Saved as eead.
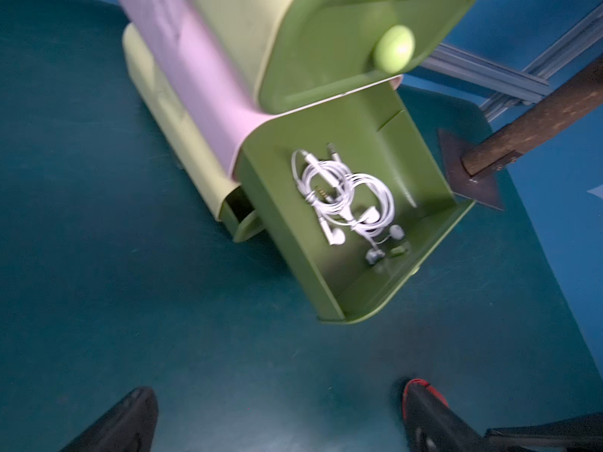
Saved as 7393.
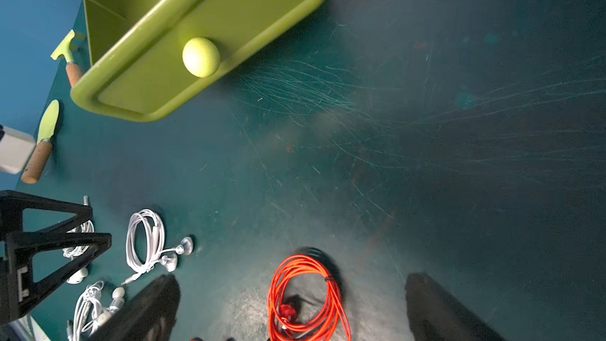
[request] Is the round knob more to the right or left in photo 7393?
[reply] Left
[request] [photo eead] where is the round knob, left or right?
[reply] Right
